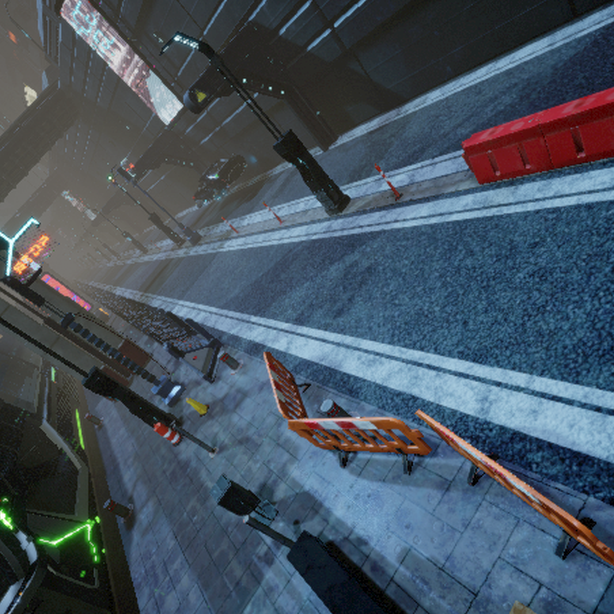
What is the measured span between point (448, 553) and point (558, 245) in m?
4.35

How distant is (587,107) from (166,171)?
31.0 metres

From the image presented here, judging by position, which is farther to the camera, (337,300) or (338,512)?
(337,300)

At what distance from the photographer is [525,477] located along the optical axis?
4.35 m

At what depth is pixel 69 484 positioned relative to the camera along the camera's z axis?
414 inches

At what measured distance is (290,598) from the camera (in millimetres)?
5105

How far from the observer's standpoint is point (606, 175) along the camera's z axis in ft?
21.6

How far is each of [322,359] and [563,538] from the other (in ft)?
16.7

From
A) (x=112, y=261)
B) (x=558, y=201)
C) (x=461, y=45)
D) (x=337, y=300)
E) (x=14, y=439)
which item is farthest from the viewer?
(x=112, y=261)

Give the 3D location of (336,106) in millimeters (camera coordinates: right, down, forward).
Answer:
(1001, -7269, 17149)

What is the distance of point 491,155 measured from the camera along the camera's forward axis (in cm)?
807

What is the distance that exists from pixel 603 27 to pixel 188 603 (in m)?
12.9

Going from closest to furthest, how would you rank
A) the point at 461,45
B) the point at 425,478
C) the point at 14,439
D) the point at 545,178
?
the point at 425,478 → the point at 545,178 → the point at 14,439 → the point at 461,45

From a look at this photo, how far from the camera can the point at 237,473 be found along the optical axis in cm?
763

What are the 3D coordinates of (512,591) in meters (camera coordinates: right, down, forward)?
(1.83, 2.55, 3.72)

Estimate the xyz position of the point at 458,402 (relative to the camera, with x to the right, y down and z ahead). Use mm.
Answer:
(1906, 1246, 5527)

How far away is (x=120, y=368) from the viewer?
630 inches

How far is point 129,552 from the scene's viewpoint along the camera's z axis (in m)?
8.25

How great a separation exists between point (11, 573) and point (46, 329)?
952 centimetres

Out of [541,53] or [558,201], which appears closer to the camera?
[558,201]

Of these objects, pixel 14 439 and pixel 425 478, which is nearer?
pixel 425 478

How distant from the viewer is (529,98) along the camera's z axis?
964cm

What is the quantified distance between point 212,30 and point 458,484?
18520 millimetres
